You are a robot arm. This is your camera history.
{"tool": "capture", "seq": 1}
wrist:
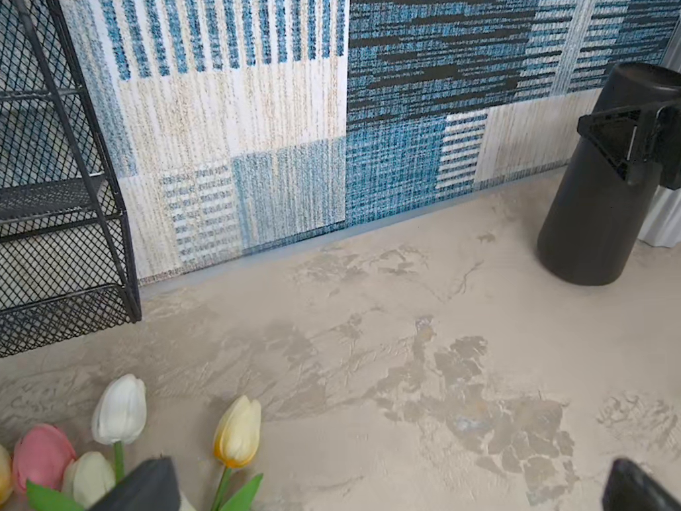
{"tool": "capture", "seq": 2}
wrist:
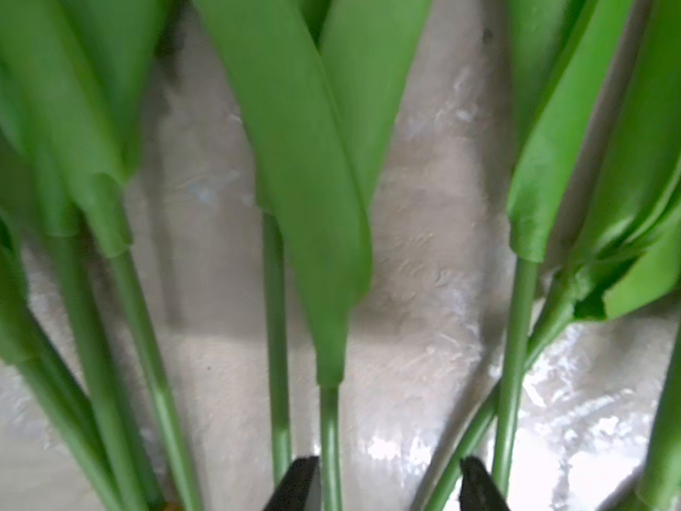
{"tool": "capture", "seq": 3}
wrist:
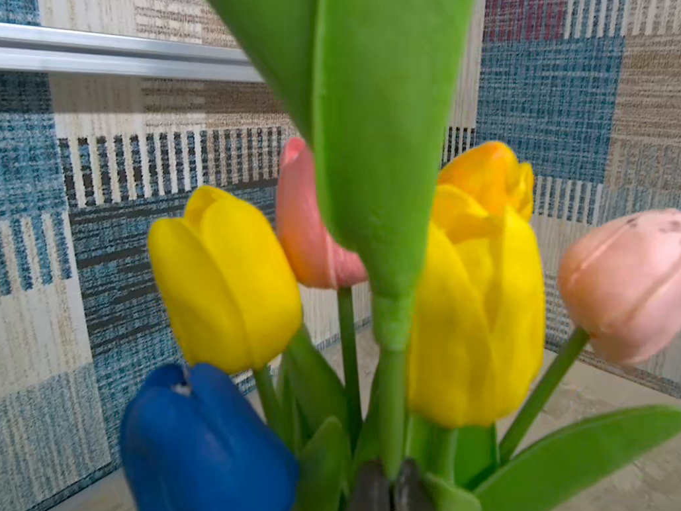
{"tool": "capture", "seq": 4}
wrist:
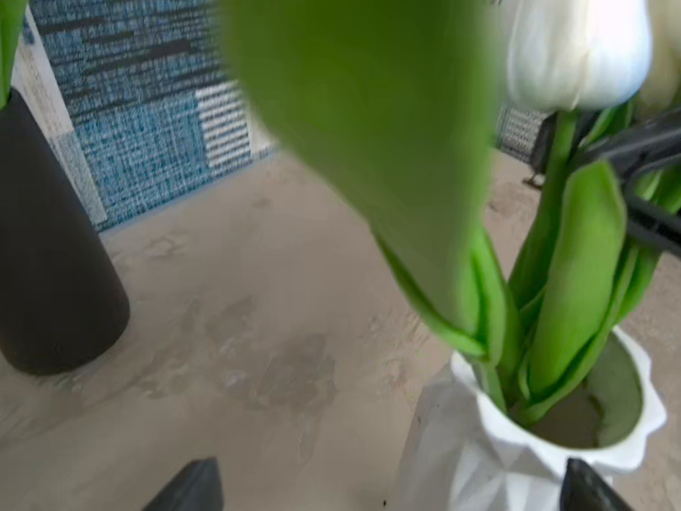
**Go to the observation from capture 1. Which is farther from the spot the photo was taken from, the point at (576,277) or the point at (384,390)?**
the point at (576,277)

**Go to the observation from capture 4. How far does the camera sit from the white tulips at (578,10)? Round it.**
approximately 9 cm

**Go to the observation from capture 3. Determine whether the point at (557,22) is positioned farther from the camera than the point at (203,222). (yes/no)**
yes

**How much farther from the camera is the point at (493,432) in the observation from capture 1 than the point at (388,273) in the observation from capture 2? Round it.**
25 cm

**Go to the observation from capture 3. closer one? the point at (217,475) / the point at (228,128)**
the point at (217,475)

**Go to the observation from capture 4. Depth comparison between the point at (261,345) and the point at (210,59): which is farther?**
the point at (210,59)

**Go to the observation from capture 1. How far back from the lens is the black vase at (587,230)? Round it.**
approximately 45 cm

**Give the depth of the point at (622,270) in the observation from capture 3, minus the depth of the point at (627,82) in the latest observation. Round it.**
2 cm

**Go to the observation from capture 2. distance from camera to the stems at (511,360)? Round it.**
approximately 10 cm

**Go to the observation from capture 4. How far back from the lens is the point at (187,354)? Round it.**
approximately 43 cm

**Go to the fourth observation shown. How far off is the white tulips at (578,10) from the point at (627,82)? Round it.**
approximately 2 cm

